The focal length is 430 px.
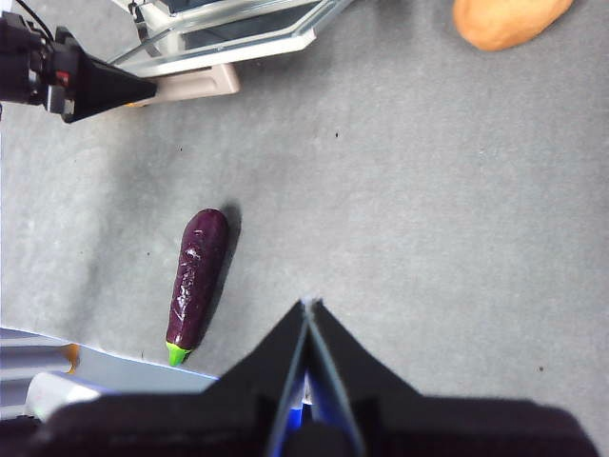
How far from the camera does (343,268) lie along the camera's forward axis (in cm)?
39.9

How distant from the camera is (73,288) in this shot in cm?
58.0

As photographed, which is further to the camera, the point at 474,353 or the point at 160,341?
the point at 160,341

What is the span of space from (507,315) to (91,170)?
0.56m

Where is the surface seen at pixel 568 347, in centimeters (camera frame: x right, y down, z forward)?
(18.1, 8.5, 30.4)

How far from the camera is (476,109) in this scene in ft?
1.21

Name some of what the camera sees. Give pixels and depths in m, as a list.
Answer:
- eggplant [198,277]: 0.438 m
- potato [505,18]: 0.325 m

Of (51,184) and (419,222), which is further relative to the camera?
(51,184)

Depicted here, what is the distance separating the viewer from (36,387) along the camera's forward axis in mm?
580

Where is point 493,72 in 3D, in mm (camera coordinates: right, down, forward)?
(155, -132, 368)

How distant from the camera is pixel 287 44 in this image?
34.3cm

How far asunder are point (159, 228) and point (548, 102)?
428 mm

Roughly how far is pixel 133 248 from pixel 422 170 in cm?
36.7

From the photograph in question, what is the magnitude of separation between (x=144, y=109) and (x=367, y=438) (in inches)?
23.61

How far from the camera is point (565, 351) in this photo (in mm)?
304

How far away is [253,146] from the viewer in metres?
0.48

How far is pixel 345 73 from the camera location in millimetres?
439

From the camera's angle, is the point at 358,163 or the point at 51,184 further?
the point at 51,184
